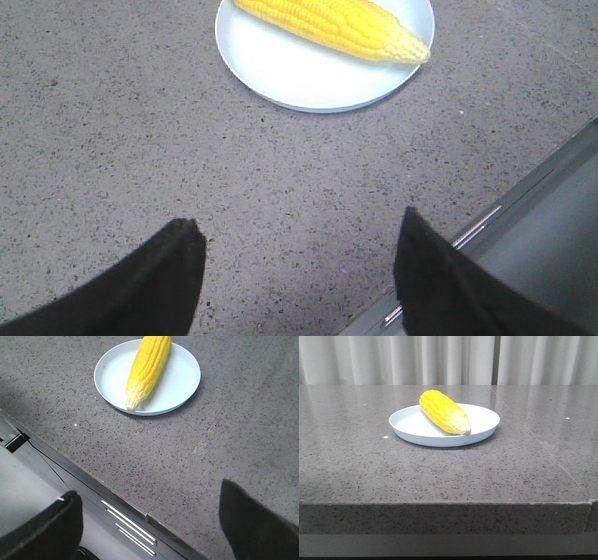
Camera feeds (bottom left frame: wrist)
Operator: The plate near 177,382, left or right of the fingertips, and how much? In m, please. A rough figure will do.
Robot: Roughly 0.05 m to the right for the plate near 177,382.
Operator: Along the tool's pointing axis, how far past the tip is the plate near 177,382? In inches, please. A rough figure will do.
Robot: Estimated 13 in.
